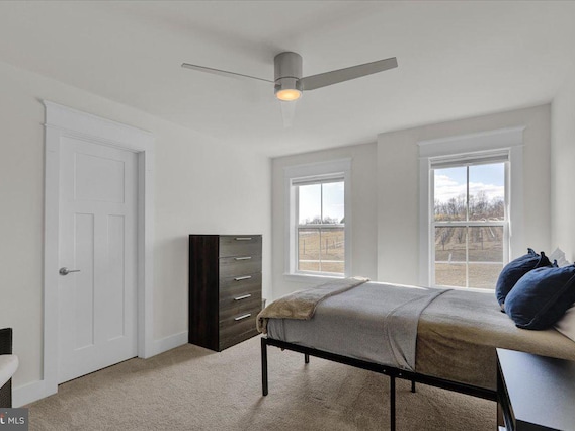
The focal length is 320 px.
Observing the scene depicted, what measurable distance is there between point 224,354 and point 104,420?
132 centimetres

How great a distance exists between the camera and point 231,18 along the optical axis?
1.81 m

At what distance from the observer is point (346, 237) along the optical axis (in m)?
4.58

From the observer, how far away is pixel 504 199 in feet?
11.2

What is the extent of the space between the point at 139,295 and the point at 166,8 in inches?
105

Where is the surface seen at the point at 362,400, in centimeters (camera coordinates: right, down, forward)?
(56, 138, 238)

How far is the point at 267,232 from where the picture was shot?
517 cm

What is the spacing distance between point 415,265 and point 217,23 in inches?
128

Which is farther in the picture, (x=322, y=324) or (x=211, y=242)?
(x=211, y=242)

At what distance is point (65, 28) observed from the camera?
1.92 m

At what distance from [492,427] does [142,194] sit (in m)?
3.46

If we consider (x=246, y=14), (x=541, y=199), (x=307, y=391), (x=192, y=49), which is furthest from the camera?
(x=541, y=199)

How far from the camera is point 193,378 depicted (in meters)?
2.76

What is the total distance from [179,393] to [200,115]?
2622 millimetres

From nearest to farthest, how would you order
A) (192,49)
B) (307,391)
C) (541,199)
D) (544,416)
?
1. (544,416)
2. (192,49)
3. (307,391)
4. (541,199)

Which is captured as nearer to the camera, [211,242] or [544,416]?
[544,416]

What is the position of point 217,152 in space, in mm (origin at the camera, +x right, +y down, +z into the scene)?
(-935, -840, 4208)

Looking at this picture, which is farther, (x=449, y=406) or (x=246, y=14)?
(x=449, y=406)

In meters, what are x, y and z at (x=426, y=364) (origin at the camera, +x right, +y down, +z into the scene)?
(0.80, 0.86, 1.85)

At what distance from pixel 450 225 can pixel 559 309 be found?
2060 mm

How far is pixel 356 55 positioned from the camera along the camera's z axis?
2213 millimetres

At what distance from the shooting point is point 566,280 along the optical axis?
1681 millimetres

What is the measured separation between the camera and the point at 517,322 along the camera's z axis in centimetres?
179
